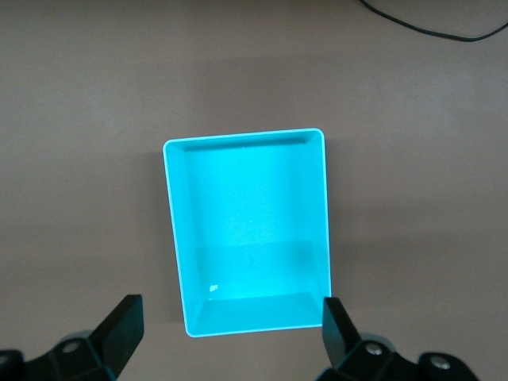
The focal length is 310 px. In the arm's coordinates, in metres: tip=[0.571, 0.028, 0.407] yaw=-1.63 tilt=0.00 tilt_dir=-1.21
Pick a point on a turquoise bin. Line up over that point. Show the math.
Turquoise bin: pixel (248, 192)
Where the gripper would land: (247, 199)
Gap right in the picture ~ 0.002 m
Gap up in the picture ~ 0.012 m
Picture right, in the arm's axes = (cos(yaw), sin(yaw)) = (cos(-1.63), sin(-1.63)) = (-0.059, -0.998)
Picture up, in the arm's axes = (-sin(yaw), cos(yaw)) = (0.998, -0.059)
Move = gap right * picture right + gap up * picture up = 0.002 * (-0.059, -0.998) + 0.012 * (0.998, -0.059) = (0.012, -0.003) m
Target = tip + move = (0.571, 0.028) + (0.012, -0.003) = (0.583, 0.025) m
Length of the move = sqrt(0.012**2 + (-0.003)**2) = 0.012 m
Lined up to begin with (within 0.02 m)? 0.012 < 0.02, so yes
